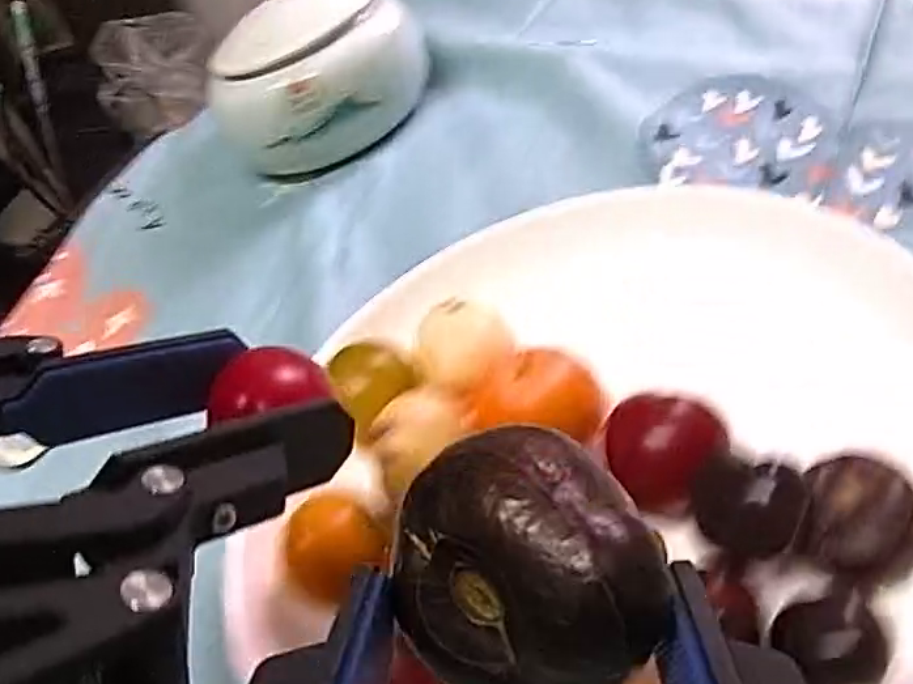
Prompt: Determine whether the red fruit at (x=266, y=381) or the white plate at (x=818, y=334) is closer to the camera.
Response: the red fruit

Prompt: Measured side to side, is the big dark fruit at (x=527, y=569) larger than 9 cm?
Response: no

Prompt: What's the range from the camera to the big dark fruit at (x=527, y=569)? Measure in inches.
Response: 4.1 in

